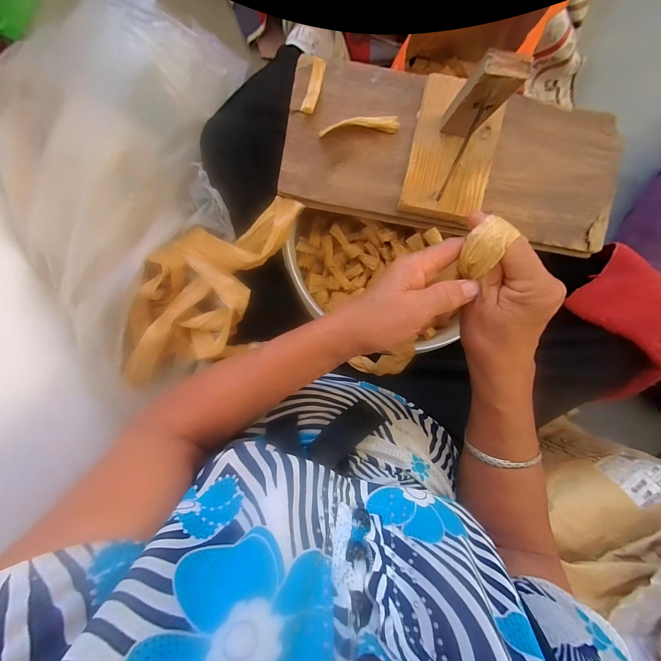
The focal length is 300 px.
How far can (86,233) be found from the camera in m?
0.343

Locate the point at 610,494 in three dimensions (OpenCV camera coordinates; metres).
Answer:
(0.420, 0.246, 0.442)

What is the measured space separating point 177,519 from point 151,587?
4.0 cm

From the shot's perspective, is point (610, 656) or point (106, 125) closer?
point (610, 656)

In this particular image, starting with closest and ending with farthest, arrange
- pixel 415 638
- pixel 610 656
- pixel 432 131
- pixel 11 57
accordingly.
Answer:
1. pixel 415 638
2. pixel 610 656
3. pixel 432 131
4. pixel 11 57

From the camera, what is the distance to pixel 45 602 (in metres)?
0.125

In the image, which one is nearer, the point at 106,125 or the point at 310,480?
the point at 310,480

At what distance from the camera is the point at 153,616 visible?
128mm

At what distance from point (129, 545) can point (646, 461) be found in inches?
26.94

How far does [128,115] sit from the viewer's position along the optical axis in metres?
0.340

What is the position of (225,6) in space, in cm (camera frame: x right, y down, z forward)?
(-22.1, -68.2, 62.2)

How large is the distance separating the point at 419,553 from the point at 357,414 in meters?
0.120

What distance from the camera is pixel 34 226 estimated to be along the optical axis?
0.359 metres

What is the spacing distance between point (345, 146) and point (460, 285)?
0.744ft

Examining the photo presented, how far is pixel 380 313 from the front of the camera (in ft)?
0.725

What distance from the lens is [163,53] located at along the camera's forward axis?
347mm

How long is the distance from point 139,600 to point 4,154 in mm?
557

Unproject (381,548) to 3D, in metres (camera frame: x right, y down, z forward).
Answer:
(0.033, 0.140, 0.190)

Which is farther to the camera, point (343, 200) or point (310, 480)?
point (343, 200)

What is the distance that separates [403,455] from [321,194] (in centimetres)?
29.3

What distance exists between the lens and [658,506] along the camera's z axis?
432mm

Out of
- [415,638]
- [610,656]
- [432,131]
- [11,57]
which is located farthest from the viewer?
[11,57]

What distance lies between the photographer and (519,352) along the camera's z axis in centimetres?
22.7
